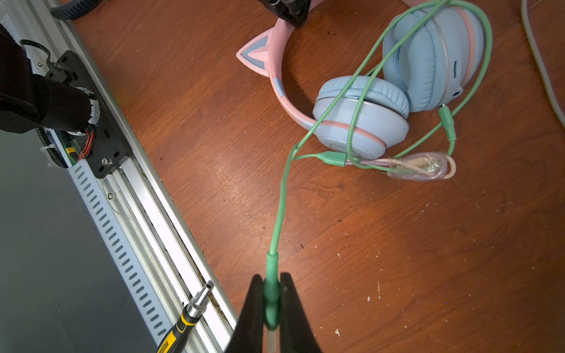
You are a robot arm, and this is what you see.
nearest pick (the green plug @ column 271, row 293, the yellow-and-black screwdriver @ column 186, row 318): the green plug
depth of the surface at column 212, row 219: 28.0 centimetres
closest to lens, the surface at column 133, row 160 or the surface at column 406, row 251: the surface at column 406, row 251
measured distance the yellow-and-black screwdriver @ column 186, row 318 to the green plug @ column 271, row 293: 24.9 centimetres
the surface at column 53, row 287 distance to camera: 33.8 centimetres
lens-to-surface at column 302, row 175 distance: 25.4 centimetres
